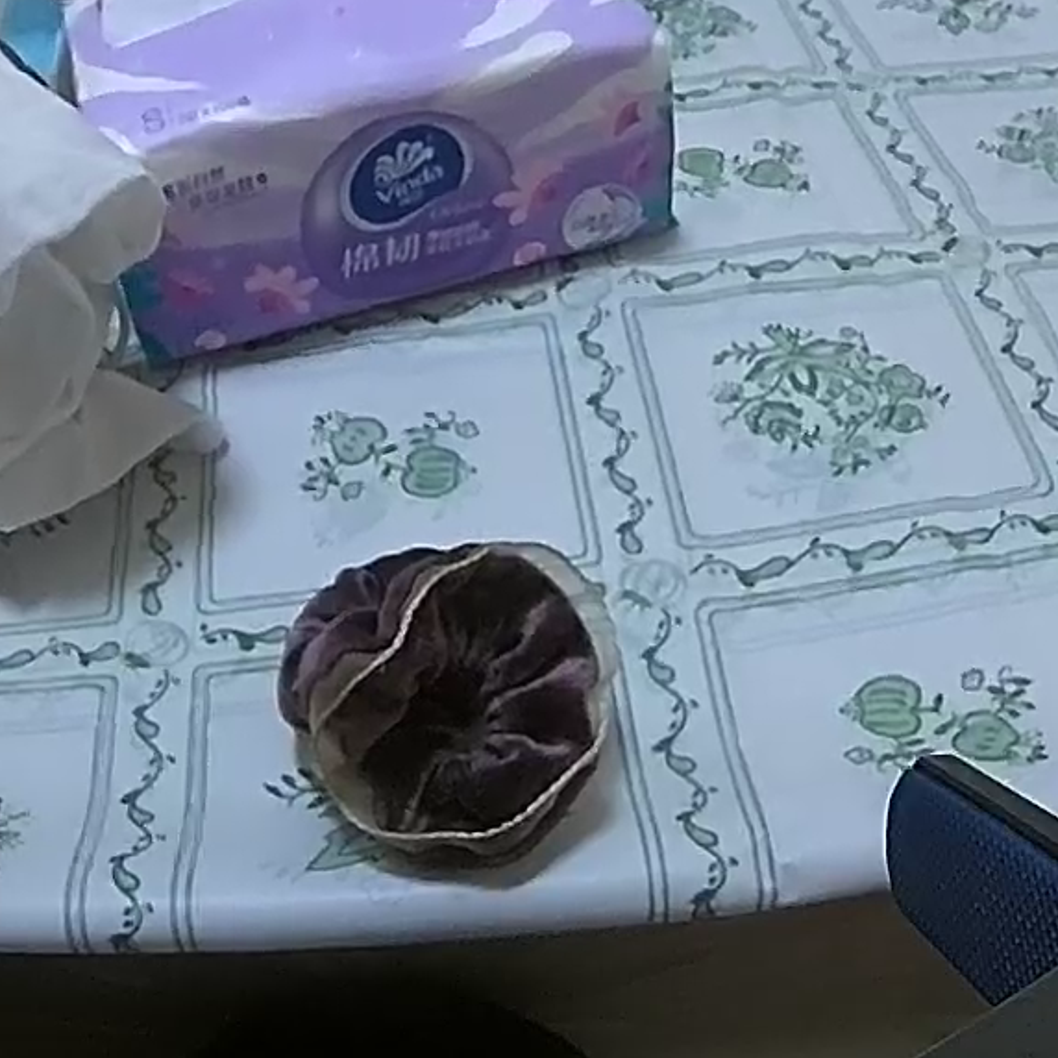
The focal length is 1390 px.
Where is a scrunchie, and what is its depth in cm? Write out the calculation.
Location: (444, 701)
Edge pixels: (445, 548), (445, 864)
Size in pixels = 864 − 548 = 316 px
Physical size ≈ 5.4 cm
Distance from the camera = focal length × physical size ÷ size in pixels = 1390 × 5.4 ÷ 316 = 23.8 cm
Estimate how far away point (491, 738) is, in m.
0.230
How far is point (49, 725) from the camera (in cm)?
26.7
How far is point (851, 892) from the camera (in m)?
0.225
